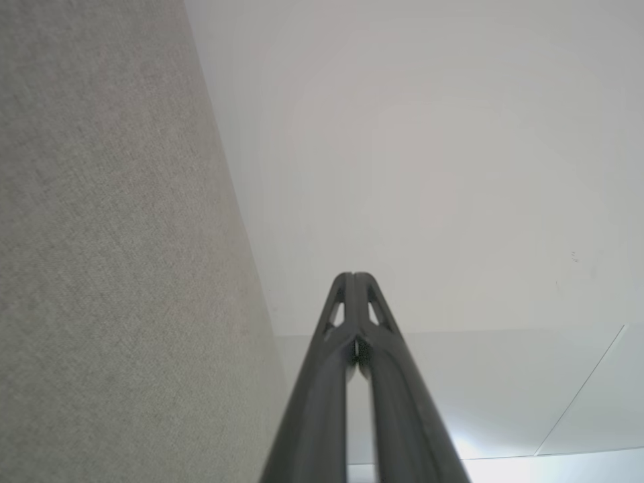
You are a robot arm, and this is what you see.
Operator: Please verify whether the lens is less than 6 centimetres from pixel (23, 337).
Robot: no
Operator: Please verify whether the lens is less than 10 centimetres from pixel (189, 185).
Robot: no
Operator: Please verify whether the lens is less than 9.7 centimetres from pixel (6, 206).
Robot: no
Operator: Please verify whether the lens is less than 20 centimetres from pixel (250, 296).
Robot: no
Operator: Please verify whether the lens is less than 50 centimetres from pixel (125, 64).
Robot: yes
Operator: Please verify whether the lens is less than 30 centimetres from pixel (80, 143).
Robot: yes
